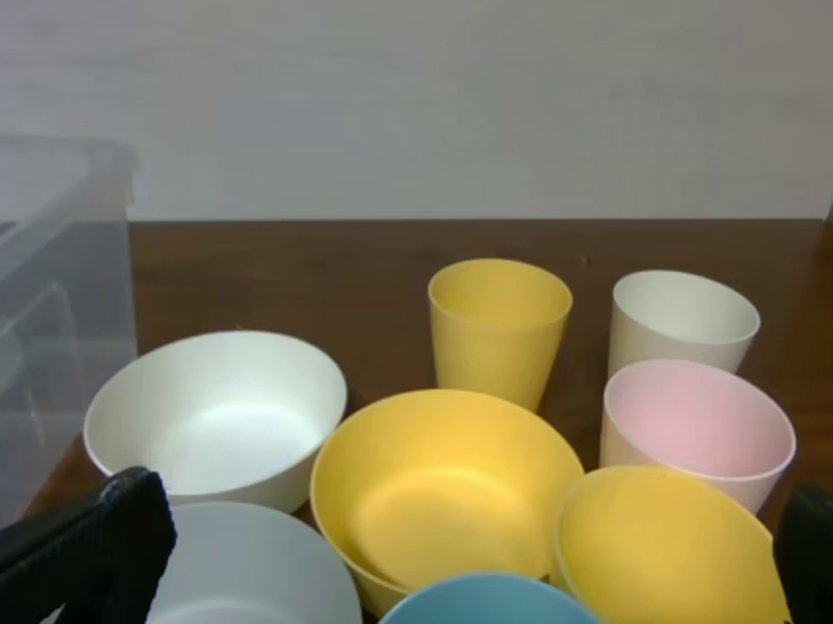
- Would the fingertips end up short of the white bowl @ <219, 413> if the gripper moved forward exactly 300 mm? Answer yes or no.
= no
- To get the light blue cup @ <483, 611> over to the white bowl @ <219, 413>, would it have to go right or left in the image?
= left
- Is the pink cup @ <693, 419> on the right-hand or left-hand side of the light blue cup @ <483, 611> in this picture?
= right
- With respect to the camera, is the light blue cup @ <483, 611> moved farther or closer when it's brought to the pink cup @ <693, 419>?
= farther
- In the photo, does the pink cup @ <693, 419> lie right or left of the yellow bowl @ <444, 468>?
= right
